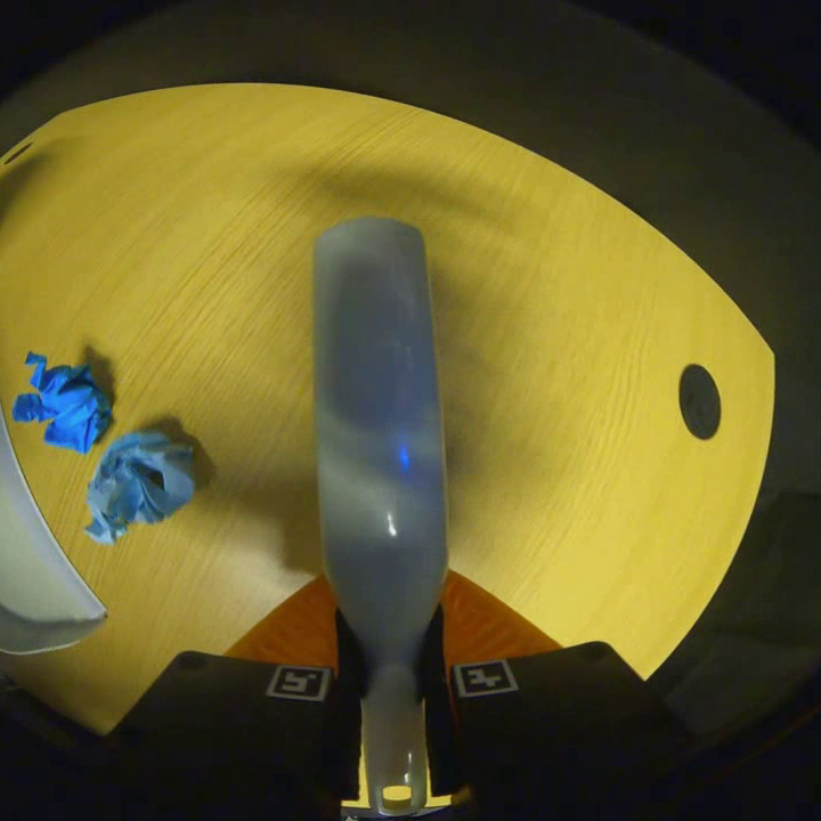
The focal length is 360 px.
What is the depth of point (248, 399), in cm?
16.8
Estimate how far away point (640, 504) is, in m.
0.181
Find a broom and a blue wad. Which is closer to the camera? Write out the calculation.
Broom: at (379, 456), depth ≈ 9.1 cm
Blue wad: at (65, 404), depth ≈ 13.0 cm
Compare the depths: 9.1 < 13.0
Closer: broom
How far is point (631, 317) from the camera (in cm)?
18.5
